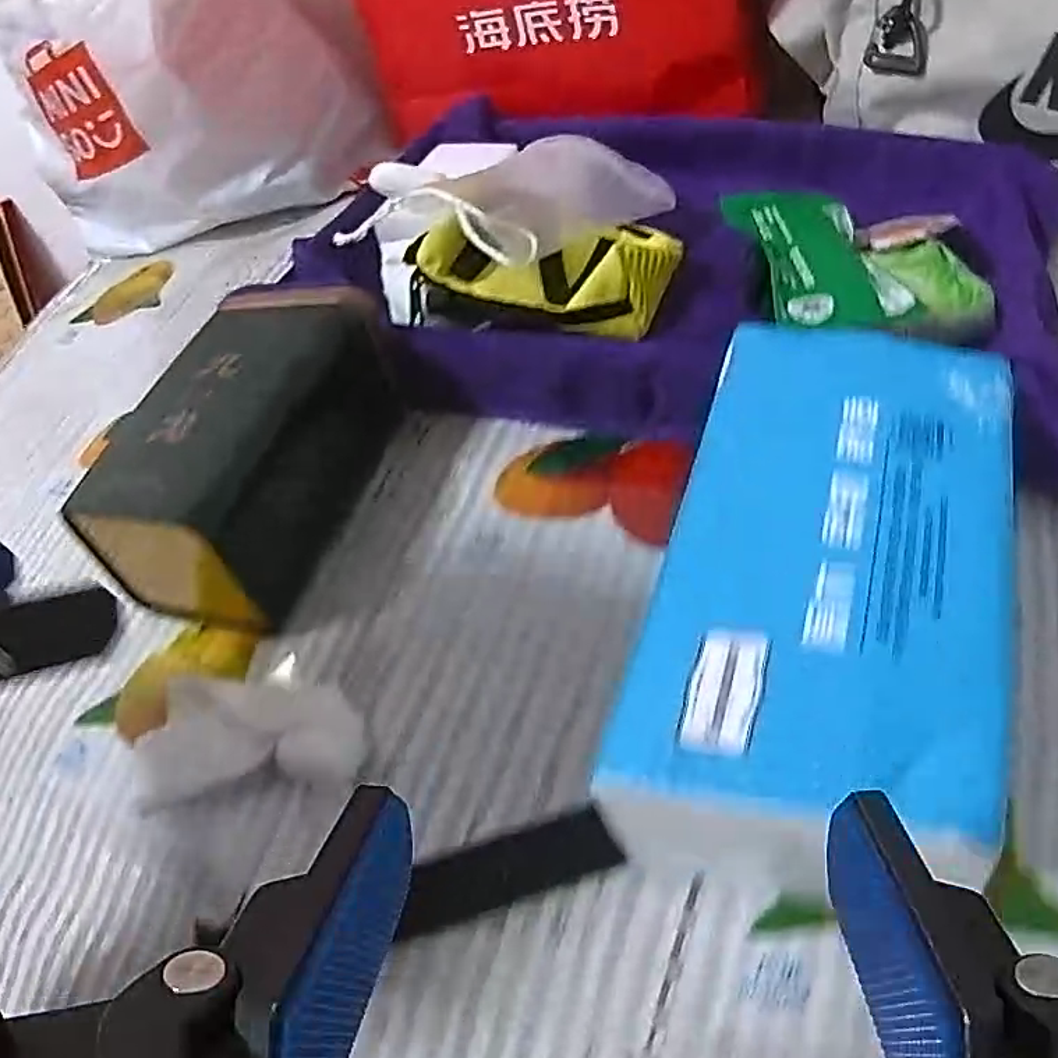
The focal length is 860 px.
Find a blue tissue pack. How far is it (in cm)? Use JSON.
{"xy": [825, 573], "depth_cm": 19.2}
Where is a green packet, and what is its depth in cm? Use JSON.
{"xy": [805, 259], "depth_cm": 31.2}
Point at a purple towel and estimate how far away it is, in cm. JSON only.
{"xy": [881, 176], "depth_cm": 38.4}
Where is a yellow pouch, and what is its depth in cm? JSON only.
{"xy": [552, 272], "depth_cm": 34.4}
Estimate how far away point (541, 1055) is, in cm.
18.8
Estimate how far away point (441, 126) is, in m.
0.448
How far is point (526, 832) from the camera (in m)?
0.225
